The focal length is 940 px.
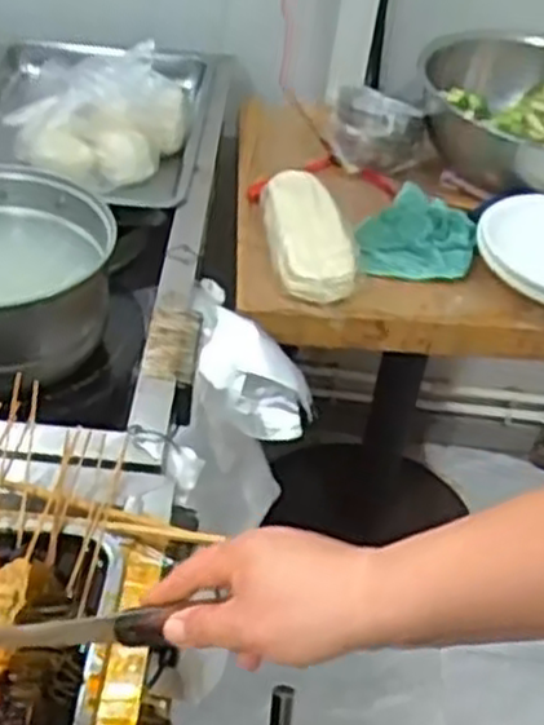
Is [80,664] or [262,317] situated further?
[262,317]

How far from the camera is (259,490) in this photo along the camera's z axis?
1.368m

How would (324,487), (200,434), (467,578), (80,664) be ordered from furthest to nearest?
(324,487)
(200,434)
(80,664)
(467,578)

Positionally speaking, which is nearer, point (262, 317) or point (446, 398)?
point (262, 317)

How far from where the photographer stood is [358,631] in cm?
46.3

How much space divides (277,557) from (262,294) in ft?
2.635

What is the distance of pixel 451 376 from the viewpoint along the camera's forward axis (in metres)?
2.193

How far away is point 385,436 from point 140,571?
151.7 centimetres

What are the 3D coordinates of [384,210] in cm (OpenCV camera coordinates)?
(17.2, -23.3, 148.7)

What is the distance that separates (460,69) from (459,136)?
0.392 m

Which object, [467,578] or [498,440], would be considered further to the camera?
[498,440]

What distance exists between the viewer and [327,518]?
2.170m

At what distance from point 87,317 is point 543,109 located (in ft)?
2.806

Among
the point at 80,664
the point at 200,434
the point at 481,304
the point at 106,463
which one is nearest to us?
the point at 80,664

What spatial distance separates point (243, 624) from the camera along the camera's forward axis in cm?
48.3

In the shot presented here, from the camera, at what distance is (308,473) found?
7.106 ft

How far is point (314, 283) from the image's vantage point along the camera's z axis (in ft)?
4.001

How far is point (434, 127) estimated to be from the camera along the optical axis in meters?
1.515

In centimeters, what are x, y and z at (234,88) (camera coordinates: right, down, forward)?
(-6.7, -47.2, 167.3)

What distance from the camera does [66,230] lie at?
1.088 metres

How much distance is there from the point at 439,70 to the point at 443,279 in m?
0.588

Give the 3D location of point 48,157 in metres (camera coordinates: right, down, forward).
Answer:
(-0.309, -0.282, 1.307)

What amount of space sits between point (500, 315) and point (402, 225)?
210 millimetres
